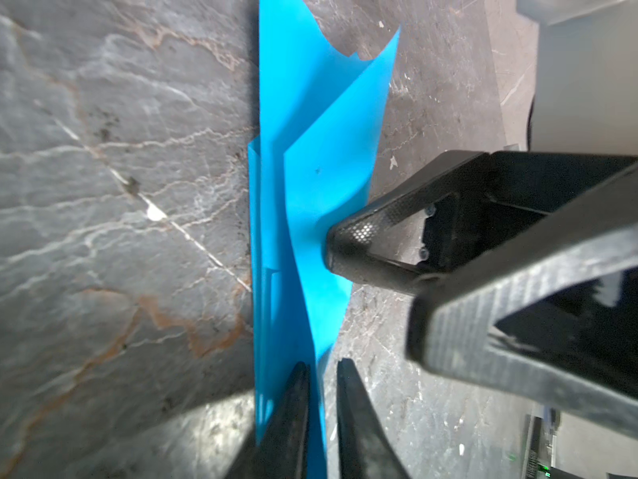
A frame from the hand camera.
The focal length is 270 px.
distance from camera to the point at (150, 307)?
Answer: Maybe 2.7 in.
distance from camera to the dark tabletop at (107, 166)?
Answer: Maybe 2.5 in.
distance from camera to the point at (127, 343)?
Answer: Maybe 2.5 in.
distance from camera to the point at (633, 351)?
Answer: Maybe 2.6 in.
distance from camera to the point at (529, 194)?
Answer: Maybe 3.9 in.
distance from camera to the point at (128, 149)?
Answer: Maybe 2.6 in.
